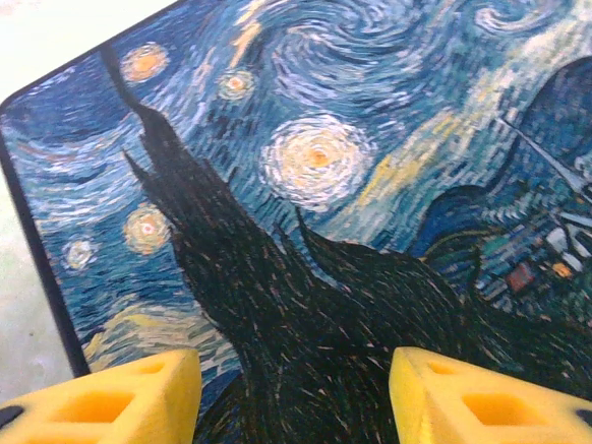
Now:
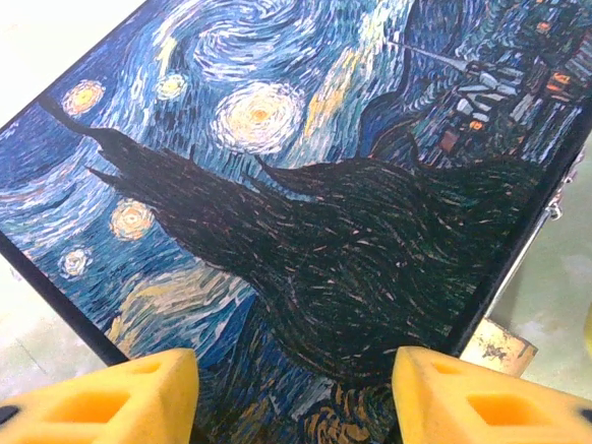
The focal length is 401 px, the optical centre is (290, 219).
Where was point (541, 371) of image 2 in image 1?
hidden
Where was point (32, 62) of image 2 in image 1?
[5, 32]
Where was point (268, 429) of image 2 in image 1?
out of view
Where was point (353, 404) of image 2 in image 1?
out of view
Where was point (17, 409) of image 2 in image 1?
on the gripper
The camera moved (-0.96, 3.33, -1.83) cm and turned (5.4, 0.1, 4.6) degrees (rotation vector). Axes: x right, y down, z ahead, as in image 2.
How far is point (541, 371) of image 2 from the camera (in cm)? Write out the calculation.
In image 1: hidden, so can't triangulate
Depth by eye: about 16.5 cm
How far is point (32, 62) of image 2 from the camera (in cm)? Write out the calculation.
In image 1: (5, 32)
Lens distortion: small
Corrected for the turn = (5, 32) rotated by (-5.4, -0.1, -4.6) degrees = (2, 98)
Parallax in y = 98 - 62 = 36 px
Pixels from centre = 98 - 219 = -121 px
Depth = (focal length * move down - pixels from centre * move ahead) / parallax = (401 * 3.33 - (-121) * (-1.83)) / 36 = (1335.33 - 221.43) / 36 = 1113.9 / 36 = 30.9 cm
